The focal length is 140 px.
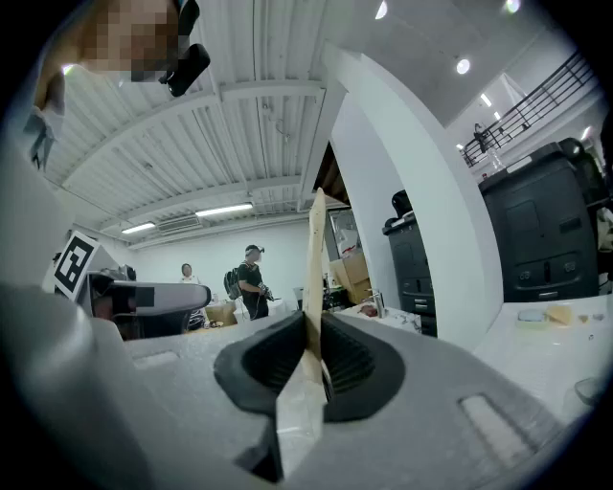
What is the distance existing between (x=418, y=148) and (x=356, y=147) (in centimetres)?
145.5

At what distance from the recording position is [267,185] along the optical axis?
2607 millimetres

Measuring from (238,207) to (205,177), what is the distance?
2.837 feet

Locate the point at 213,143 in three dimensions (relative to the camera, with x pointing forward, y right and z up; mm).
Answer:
(1564, -1342, 1388)

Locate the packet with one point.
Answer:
(316, 250)

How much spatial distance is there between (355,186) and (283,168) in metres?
1.627

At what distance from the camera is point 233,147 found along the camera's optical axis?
63.56 inches

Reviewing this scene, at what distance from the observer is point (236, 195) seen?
2925 millimetres

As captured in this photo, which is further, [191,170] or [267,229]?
[267,229]

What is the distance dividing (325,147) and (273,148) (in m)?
0.794

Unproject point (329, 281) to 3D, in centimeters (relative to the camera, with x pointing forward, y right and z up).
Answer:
(165.4, 23.9, -45.9)

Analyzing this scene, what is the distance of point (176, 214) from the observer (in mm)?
2902

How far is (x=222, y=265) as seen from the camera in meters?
3.561

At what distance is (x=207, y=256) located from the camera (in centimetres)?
352.6

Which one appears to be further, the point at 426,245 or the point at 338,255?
the point at 338,255

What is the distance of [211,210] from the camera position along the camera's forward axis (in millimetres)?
2578

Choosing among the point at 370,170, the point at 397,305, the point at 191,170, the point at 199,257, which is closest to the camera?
the point at 397,305

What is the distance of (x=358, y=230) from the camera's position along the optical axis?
143.5 cm
